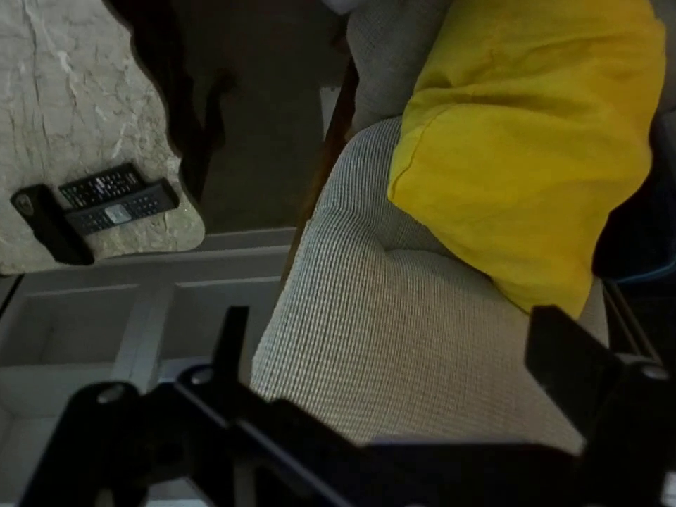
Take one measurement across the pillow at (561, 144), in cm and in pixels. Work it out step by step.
Actual size: about 25.1 cm
Opposite edges: (418, 79), (643, 181)
Size in the image = sqrt((643 - 418)^2 + (181 - 79)^2) = 247 px
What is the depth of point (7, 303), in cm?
137.6
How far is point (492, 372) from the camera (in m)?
0.591
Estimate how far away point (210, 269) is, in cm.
138.9
